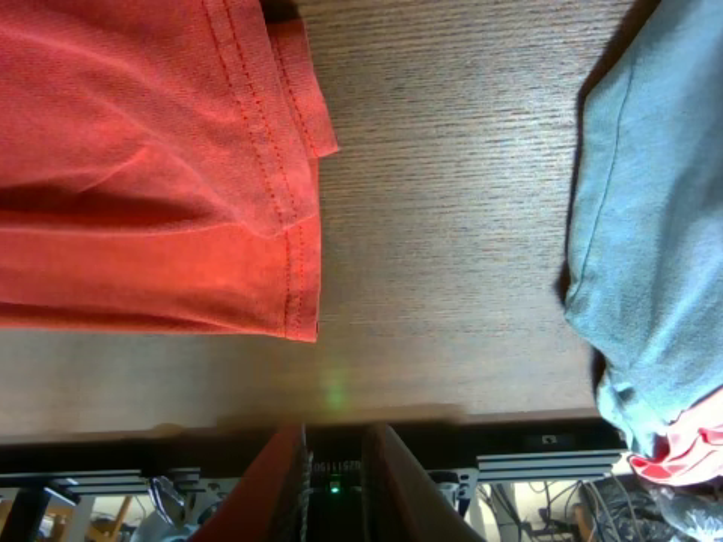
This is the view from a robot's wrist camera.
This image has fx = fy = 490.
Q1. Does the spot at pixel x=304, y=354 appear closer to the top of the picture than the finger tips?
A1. Yes.

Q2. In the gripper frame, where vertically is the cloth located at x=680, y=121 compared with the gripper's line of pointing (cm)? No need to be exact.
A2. Jog 5 cm up.

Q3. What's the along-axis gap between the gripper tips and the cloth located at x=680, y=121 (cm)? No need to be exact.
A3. Approx. 9 cm.

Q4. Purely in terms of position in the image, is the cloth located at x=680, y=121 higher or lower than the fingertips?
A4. The cloth located at x=680, y=121 is higher in the image.

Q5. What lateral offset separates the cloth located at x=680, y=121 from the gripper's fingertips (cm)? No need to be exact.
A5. From here, 11 cm right.

